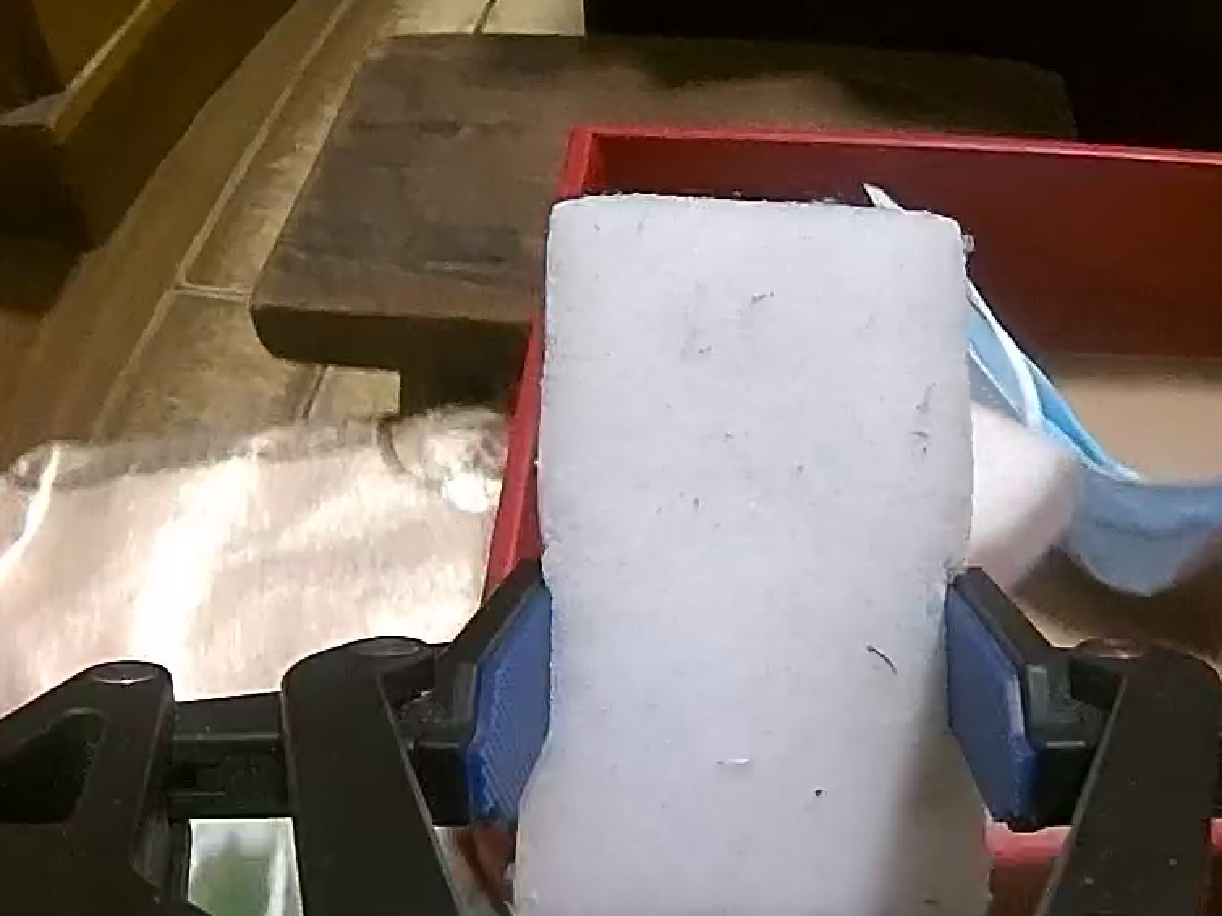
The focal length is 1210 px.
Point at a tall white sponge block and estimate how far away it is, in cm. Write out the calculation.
Pixel: (758, 374)
Opposite edges: (544, 559), (951, 573)
Apparent size = √((951 - 544)² + (573 - 559)²) = 407 px
Actual size ≈ 4.9 cm
Distance from the camera = focal length × actual size / apparent size = 1210 × 4.9 / 407 = 14.6 cm
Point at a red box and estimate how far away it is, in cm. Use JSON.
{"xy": [1117, 251], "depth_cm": 32.4}
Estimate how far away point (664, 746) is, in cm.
13.3
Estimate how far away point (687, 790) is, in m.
0.132
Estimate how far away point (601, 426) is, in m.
0.145
